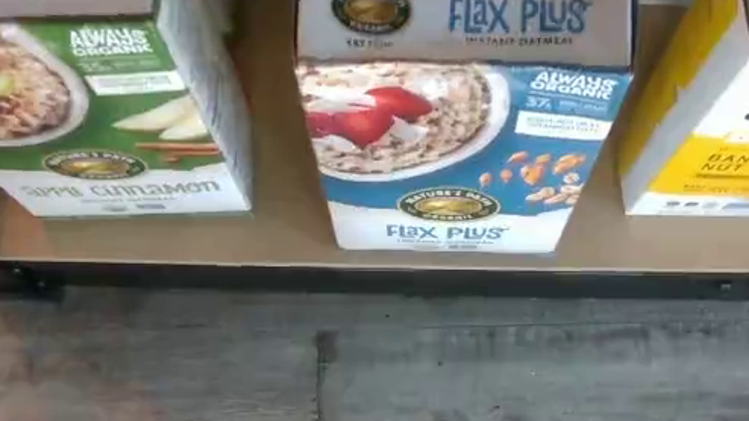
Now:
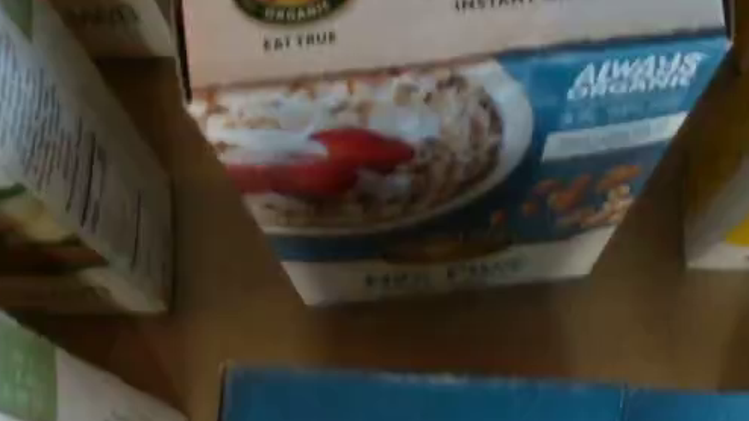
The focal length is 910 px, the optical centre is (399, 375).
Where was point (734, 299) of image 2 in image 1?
[651, 19]
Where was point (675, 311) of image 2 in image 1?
hidden
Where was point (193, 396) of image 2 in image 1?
[251, 91]
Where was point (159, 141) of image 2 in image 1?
out of view
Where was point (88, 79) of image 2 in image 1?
out of view
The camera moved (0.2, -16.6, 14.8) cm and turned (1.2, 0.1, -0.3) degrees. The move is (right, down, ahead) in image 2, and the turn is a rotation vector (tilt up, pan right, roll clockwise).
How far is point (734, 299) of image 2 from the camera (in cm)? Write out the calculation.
Same point in image 1: (651, 19)
Lens distortion: small
Without the rotation = (651, 19) rotated by (-1.2, -0.1, 0.3) degrees = (649, 42)
Shift in y = 42 − 299 = -257 px
Pixels from centre = 42 − 375 = -333 px
Depth = (focal length × move down − pixels from centre × move ahead) / shift = (910 × (-16.6) − (-333) × 14.8) / (-257) = (-15106 − (-4928.4)) / (-257) = -10177.6 / (-257) = 39.6 cm
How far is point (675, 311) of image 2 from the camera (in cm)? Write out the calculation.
Same point in image 1: hidden, so can't triangulate
Depth by eye ≈ 40.5 cm
